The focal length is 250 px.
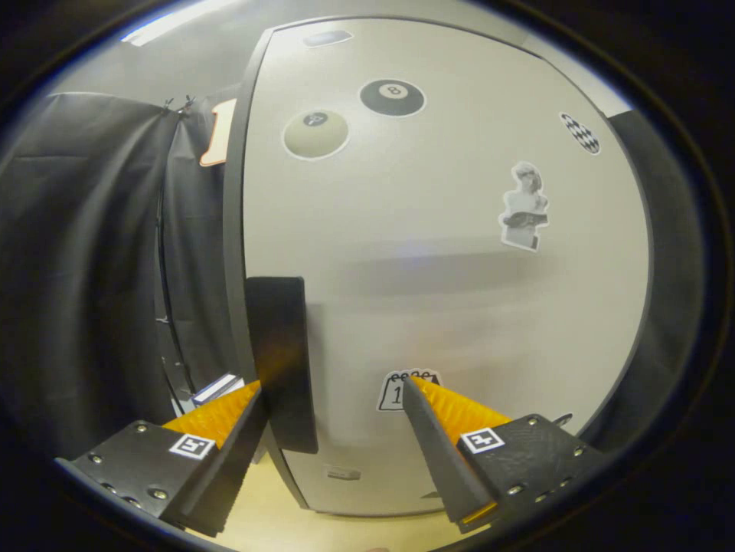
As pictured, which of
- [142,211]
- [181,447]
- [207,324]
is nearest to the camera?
[181,447]

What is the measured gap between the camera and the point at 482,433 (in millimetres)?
70

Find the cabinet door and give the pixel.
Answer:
(447, 291)

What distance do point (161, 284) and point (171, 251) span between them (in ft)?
0.43

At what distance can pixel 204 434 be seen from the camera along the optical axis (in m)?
0.07

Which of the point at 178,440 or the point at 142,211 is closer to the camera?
the point at 178,440

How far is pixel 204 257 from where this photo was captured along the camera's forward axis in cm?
69.7

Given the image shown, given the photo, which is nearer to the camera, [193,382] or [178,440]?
[178,440]

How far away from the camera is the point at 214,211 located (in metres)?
0.69

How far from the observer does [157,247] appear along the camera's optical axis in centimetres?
60.9

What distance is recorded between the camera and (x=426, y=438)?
0.09 m

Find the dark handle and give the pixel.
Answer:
(282, 360)

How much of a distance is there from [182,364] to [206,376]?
0.344ft

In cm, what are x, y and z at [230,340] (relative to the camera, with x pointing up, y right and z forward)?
(-24.8, -46.1, 73.3)

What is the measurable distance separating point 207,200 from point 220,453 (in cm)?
86.4

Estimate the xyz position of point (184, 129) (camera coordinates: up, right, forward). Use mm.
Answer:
(657, -659, 597)

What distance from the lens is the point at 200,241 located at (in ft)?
2.26

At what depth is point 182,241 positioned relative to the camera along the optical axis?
66.7 cm

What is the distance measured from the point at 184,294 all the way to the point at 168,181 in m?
0.46
